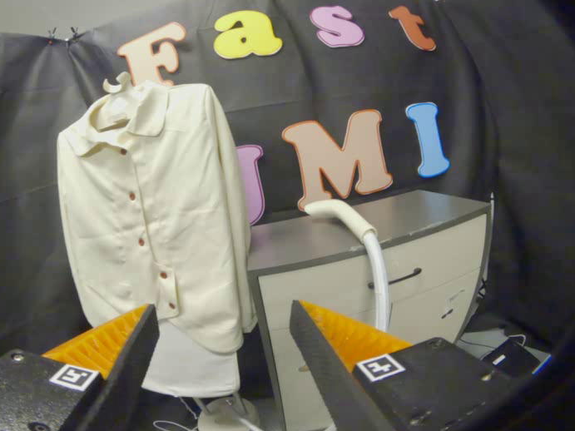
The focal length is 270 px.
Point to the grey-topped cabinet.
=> (418, 277)
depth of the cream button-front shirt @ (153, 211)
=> about 477 mm
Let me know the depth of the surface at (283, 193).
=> about 900 mm
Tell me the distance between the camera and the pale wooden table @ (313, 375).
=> no pale wooden table visible
